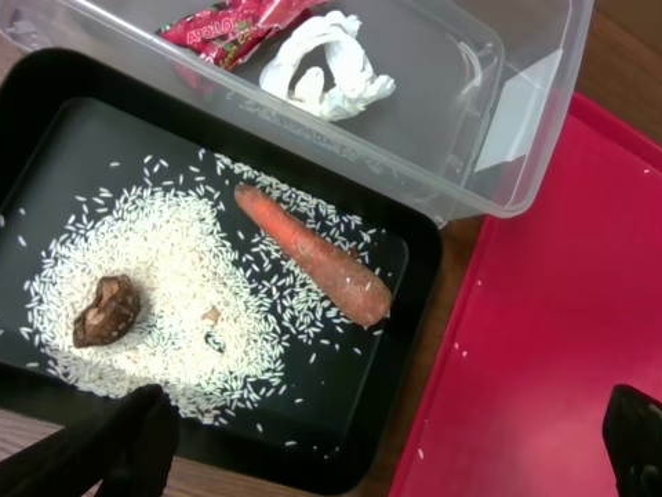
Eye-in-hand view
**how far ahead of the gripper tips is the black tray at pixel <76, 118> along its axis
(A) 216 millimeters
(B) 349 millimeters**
(A)

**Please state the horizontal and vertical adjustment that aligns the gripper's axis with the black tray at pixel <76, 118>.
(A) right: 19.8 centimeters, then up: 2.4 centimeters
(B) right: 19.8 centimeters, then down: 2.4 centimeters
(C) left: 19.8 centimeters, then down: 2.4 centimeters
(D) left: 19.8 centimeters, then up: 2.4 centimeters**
(D)

